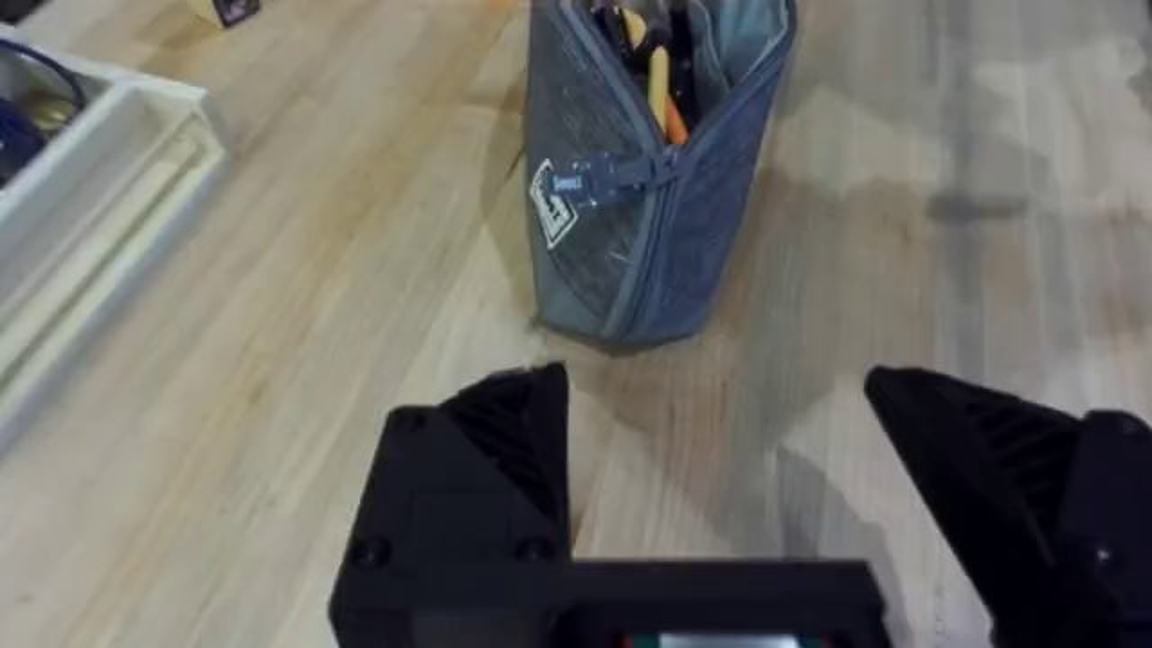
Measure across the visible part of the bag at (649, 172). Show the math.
Physical size ≈ 9.9 cm
Opposite edges: (528, 172), (753, 172)
Apparent size = 753 - 528 = 225 px
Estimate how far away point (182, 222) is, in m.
0.318
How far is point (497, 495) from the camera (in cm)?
13.8
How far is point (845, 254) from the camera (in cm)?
33.7
